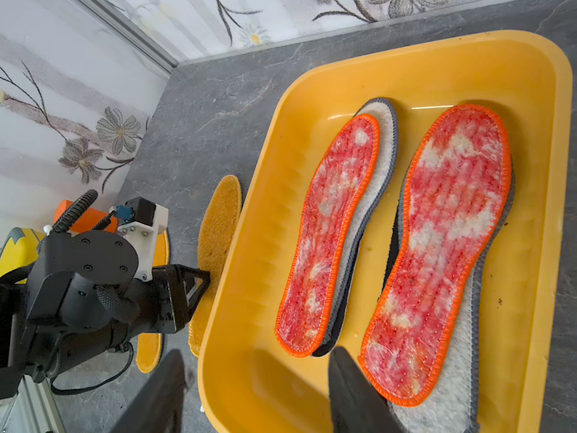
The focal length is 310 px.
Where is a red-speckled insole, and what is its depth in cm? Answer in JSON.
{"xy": [346, 168], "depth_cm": 32.8}
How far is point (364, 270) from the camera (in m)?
0.306
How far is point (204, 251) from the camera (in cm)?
46.0
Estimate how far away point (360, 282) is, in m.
0.304
